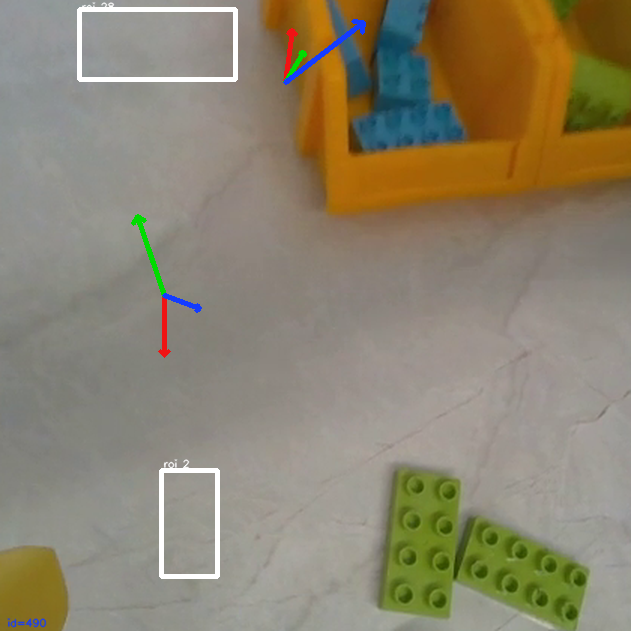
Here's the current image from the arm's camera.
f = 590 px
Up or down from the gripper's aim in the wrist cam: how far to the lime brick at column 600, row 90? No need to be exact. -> up 61mm
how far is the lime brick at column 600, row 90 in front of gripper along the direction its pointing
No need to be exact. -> 324mm
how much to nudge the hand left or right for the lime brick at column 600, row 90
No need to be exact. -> right 151mm
